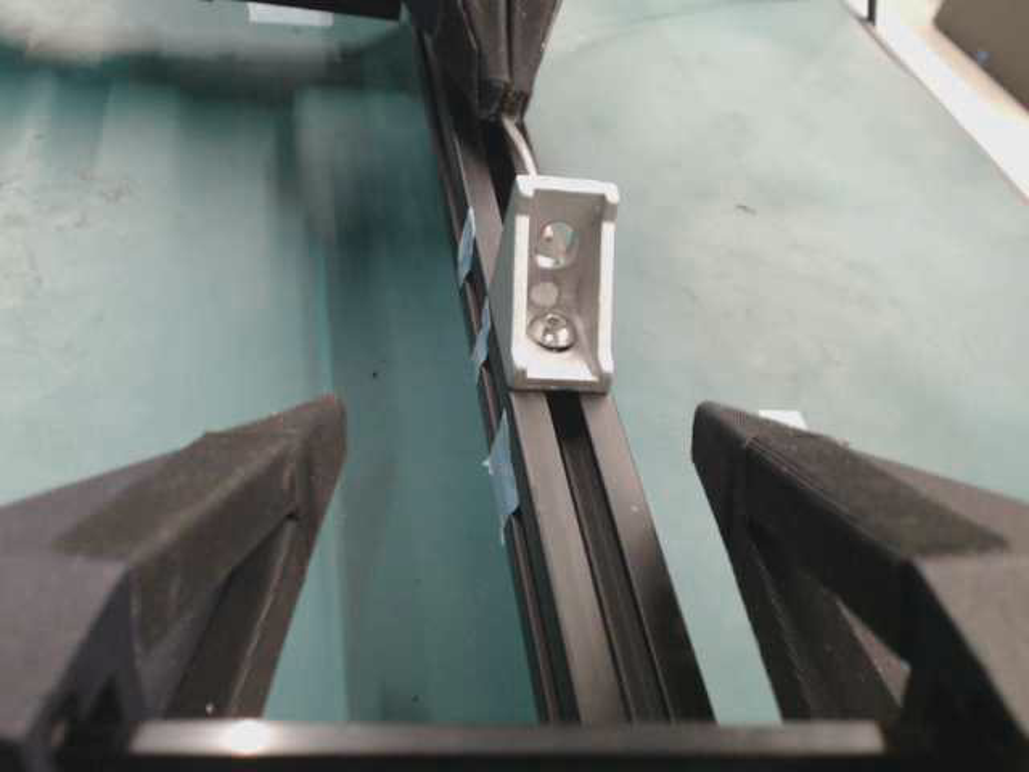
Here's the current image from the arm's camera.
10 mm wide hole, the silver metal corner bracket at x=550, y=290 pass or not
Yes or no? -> no
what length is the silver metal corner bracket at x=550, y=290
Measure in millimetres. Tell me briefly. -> Best guess, 39 mm.
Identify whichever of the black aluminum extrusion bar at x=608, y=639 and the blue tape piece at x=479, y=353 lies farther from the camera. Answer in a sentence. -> The blue tape piece is the more distant one.
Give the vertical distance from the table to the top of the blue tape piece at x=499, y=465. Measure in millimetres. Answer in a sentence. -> It reaches 30 mm.
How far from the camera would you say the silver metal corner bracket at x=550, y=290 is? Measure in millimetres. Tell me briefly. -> Depth: 198 mm.
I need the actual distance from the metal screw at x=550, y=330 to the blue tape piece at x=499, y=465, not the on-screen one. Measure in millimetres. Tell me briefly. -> Close to 27 mm.
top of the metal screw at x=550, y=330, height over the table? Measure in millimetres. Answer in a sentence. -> Its top is 40 mm up.
